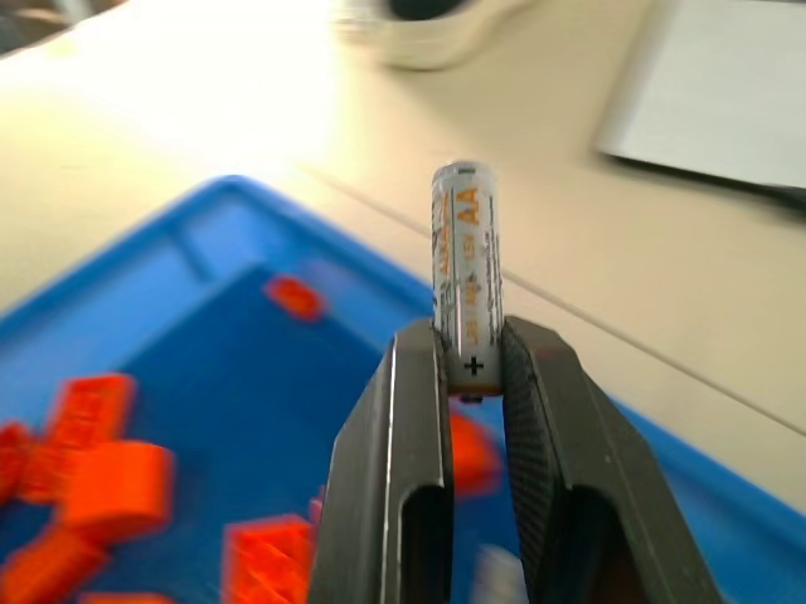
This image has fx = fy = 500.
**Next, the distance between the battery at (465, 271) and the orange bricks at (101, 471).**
17.7cm

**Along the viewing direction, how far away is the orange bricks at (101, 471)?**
19.5cm

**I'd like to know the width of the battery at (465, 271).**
1.4cm

